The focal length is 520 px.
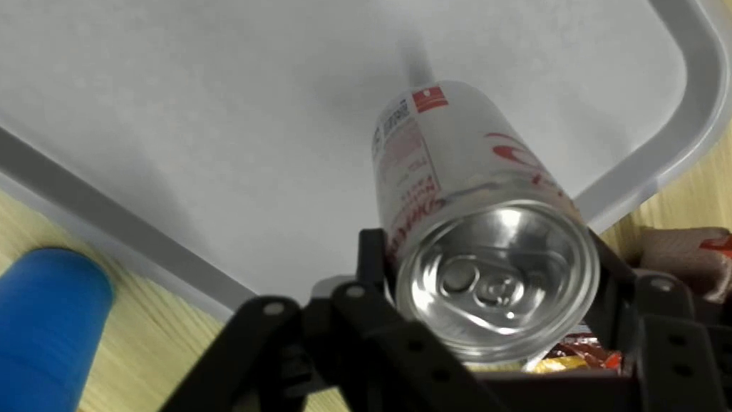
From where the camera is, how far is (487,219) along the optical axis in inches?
5.36

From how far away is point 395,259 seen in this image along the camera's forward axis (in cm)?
14.2

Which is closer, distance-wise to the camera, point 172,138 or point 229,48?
point 229,48

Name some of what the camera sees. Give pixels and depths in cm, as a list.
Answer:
- silver Diet Coke can (445, 150): 15.6 cm

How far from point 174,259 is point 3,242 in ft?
0.316

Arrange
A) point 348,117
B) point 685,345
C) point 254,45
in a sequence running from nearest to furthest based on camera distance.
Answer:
point 685,345
point 254,45
point 348,117

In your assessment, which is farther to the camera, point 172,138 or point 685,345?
point 172,138

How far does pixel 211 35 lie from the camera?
0.244m

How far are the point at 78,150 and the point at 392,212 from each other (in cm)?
19.5

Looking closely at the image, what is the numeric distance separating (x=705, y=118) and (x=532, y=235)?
7.43 inches

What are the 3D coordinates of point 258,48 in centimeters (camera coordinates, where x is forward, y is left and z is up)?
(24.8, 5.1, 7.5)

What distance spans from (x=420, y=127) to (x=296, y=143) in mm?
115

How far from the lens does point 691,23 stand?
0.793ft

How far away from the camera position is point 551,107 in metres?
0.270

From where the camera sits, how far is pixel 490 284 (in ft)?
0.465

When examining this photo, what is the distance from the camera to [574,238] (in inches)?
5.27

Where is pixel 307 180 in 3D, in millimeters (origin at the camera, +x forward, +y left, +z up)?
(285, 32, 14)

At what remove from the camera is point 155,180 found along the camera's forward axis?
0.280 metres
